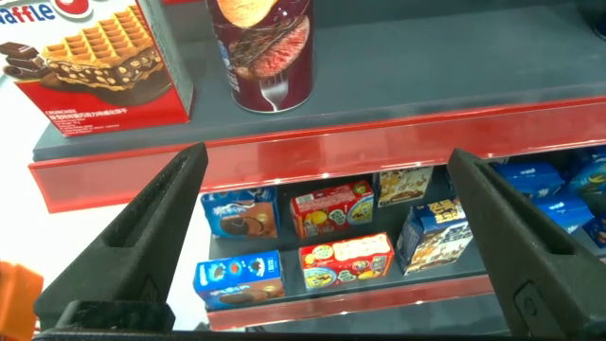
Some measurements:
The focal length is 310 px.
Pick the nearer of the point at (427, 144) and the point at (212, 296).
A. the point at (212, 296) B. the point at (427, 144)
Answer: B. the point at (427, 144)
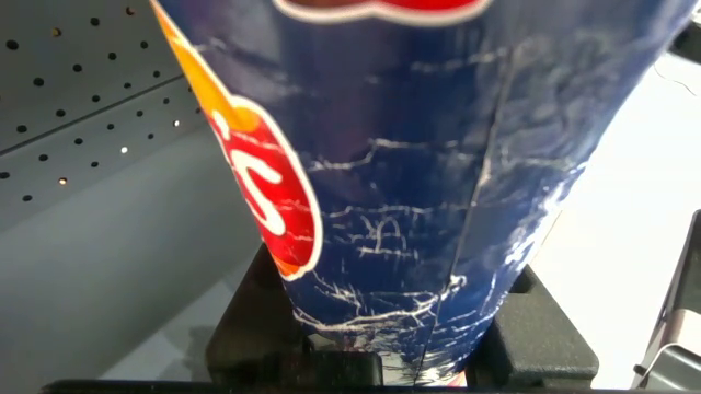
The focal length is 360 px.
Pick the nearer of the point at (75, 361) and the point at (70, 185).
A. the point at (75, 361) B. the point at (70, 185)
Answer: A. the point at (75, 361)
